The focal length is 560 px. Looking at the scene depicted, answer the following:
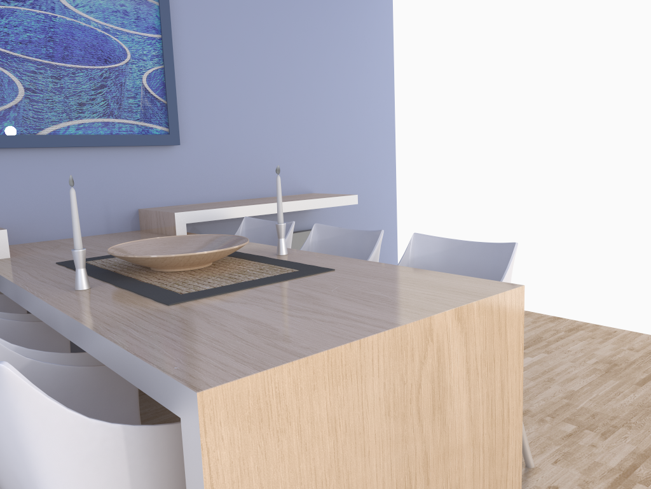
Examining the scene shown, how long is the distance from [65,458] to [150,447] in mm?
148

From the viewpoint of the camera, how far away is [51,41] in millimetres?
2788

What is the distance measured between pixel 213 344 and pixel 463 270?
1150 mm

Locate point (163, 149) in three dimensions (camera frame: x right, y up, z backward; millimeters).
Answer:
(-948, 551, -3289)

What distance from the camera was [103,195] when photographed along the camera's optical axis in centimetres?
309

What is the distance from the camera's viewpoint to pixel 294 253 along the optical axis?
223cm

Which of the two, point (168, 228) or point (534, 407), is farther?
point (168, 228)

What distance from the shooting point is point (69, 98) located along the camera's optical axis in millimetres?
2866

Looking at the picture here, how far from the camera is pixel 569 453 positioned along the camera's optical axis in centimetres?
204

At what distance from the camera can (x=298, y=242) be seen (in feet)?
12.8

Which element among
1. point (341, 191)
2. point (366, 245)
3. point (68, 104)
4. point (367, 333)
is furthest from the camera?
point (341, 191)

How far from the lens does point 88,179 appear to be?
3030 mm

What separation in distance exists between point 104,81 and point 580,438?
279 cm

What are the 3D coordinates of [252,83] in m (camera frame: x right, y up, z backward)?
(-0.47, 1.04, -3.64)

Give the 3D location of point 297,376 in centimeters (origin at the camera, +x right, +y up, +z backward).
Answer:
(-5, -25, -105)

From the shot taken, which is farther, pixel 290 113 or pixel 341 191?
pixel 341 191

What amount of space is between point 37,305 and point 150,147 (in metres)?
1.75

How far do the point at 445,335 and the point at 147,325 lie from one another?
2.30 feet

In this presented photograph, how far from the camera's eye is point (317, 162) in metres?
4.06

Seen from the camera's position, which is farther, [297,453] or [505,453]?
[505,453]

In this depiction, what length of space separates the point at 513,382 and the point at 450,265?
0.60 meters

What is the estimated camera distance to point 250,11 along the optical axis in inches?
141

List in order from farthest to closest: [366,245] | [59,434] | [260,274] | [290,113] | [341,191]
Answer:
1. [341,191]
2. [290,113]
3. [366,245]
4. [260,274]
5. [59,434]
